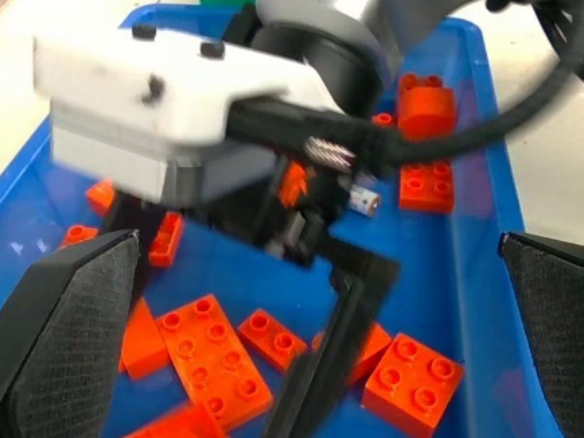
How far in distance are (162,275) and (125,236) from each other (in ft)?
0.599

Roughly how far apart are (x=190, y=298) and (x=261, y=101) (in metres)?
0.170

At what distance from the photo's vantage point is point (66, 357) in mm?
68

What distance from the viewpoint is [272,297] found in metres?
0.260

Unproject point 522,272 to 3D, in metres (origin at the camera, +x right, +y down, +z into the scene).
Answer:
(0.041, 0.010, 0.095)

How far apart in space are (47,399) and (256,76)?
0.236 ft

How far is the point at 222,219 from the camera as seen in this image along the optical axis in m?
0.150

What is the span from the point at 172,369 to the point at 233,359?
29 millimetres

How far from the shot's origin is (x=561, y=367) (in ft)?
0.268

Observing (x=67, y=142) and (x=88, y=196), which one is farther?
(x=88, y=196)

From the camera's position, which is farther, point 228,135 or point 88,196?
point 88,196

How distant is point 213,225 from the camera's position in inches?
6.11

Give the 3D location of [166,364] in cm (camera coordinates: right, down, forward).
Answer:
(-5.6, 6.5, 23.4)

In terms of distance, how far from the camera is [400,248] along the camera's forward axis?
281 mm

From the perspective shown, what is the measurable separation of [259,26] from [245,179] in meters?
0.069

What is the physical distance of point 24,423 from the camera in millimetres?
58

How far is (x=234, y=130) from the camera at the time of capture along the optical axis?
0.343 feet

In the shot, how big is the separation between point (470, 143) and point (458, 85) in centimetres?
24.8

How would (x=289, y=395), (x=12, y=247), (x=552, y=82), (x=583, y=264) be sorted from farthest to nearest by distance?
1. (x=12, y=247)
2. (x=289, y=395)
3. (x=552, y=82)
4. (x=583, y=264)

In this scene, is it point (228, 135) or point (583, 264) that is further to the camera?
point (228, 135)

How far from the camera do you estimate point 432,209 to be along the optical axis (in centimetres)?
29.6

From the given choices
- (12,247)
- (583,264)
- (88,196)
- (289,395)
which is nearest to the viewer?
(583,264)

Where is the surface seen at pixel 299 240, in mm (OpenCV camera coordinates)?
(2, 6, 155)
